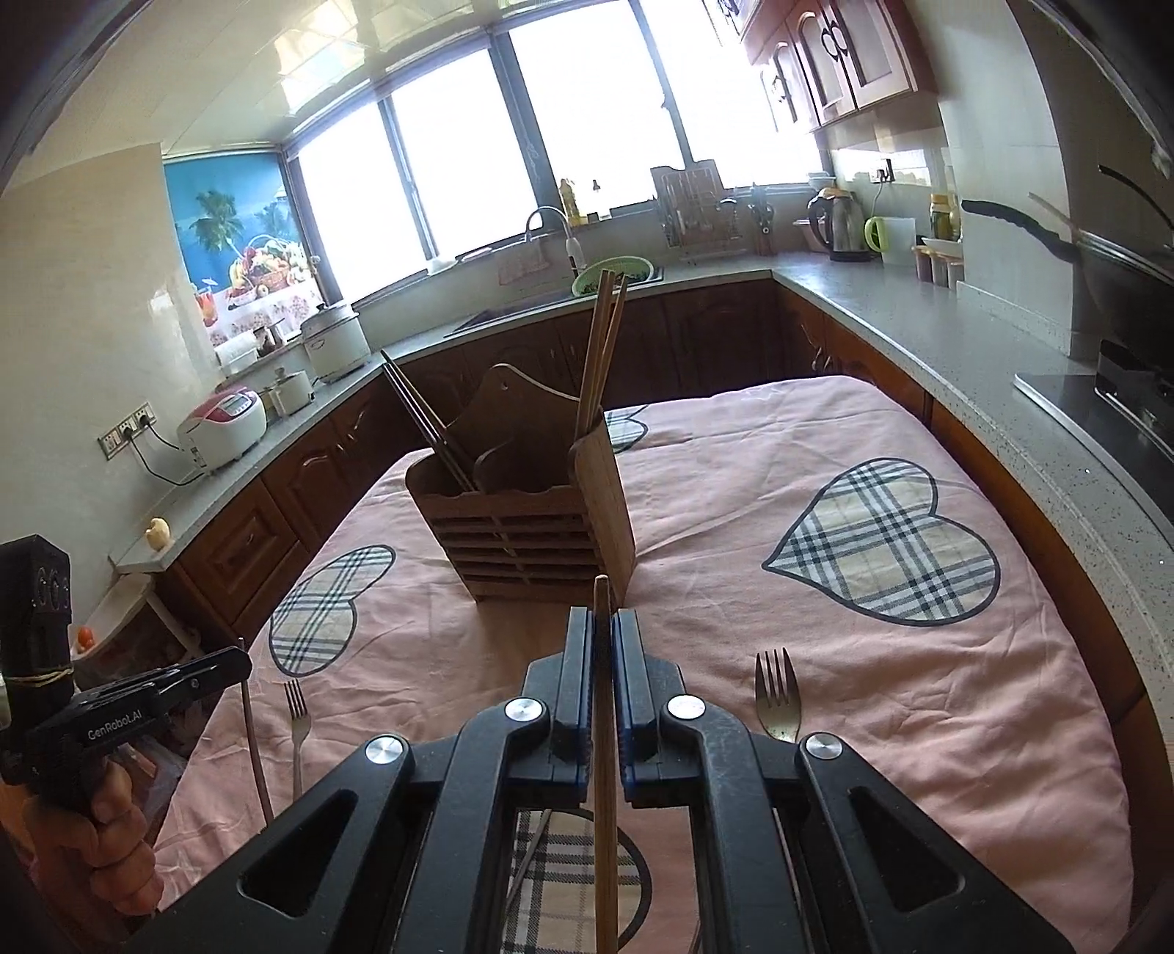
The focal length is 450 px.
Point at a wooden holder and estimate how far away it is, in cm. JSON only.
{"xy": [540, 544], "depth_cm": 32.4}
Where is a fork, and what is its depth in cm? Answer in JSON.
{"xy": [776, 690], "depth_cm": 24.5}
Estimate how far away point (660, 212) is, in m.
1.439
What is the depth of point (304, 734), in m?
0.294
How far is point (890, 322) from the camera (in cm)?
58.2
